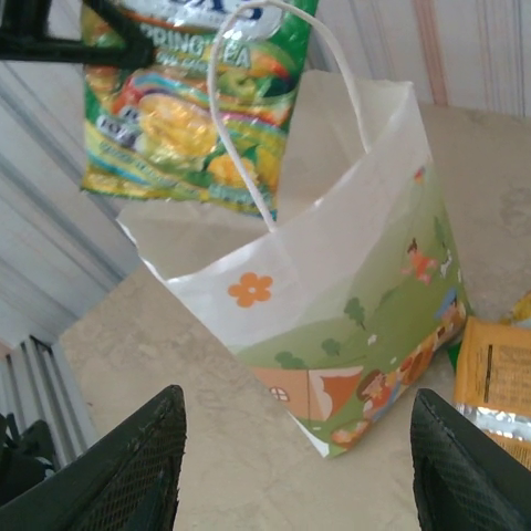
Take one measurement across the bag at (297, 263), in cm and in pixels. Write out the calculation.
Real size ≈ 18.6 cm
Endpoints: (224, 343), (423, 127)
Size in pixels = √((423 − 224)² + (343 − 127)²) = 294 px
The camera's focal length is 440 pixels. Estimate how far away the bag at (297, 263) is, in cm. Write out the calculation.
Distance = focal length × real size / size in pixels = 440 × 18.6 / 294 = 27.8 cm
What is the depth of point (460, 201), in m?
0.553
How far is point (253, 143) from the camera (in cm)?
25.8
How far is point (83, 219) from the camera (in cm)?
74.7
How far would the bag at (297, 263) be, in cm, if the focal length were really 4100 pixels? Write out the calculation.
Distance = focal length × real size / size in pixels = 4100 × 18.6 / 294 = 259.4 cm
